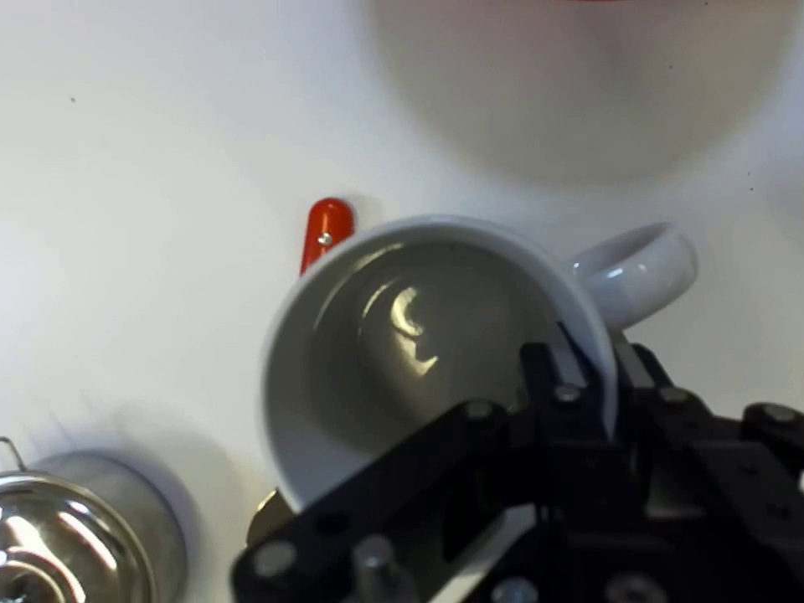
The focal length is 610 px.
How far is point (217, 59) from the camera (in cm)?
24.7
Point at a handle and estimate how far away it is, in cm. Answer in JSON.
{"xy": [636, 270], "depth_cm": 17.3}
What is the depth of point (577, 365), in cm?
14.5
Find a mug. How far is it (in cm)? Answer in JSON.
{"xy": [412, 315], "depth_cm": 20.5}
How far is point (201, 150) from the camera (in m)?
0.252
